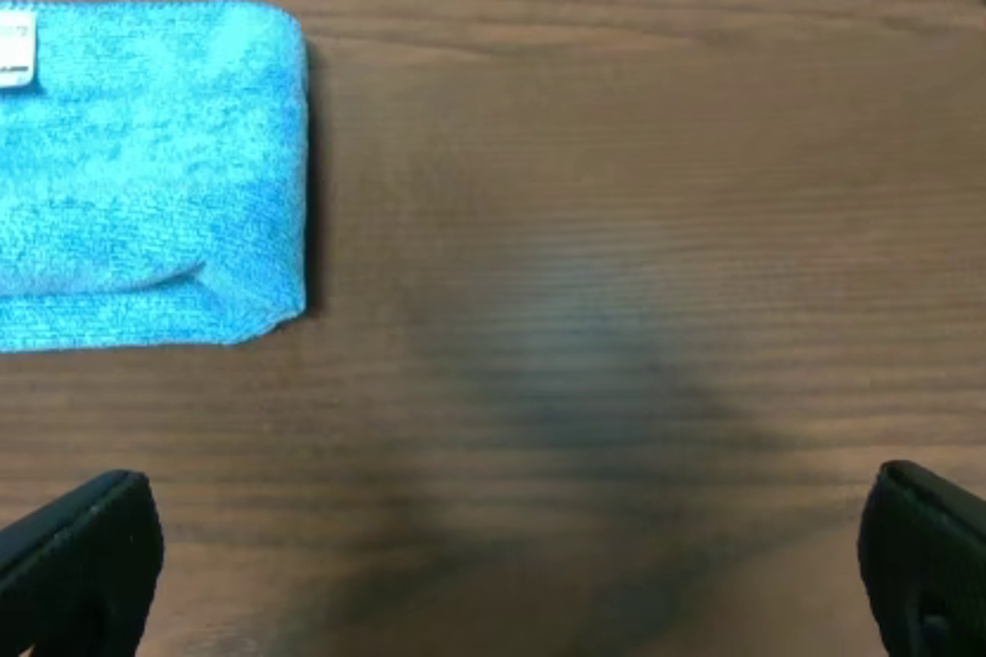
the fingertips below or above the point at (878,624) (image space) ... above
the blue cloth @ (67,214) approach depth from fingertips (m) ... 0.12
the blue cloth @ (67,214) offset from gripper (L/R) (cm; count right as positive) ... -12
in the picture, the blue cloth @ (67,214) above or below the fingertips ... above
